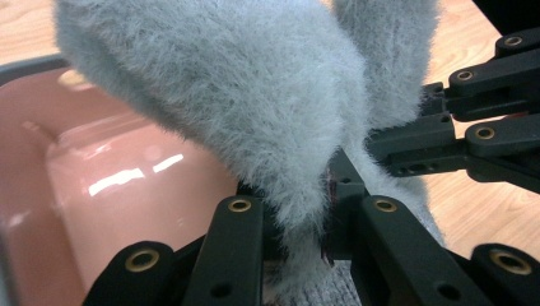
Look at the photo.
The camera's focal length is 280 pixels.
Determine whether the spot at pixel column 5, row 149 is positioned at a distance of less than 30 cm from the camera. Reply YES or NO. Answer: YES
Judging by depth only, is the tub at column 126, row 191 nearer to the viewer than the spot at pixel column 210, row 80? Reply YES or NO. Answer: NO
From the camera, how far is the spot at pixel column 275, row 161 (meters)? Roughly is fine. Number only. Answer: 0.08
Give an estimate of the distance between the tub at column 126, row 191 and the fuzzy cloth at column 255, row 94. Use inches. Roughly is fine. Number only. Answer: 9
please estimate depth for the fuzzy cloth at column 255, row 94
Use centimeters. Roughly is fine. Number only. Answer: 7
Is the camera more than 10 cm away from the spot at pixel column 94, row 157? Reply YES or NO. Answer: YES
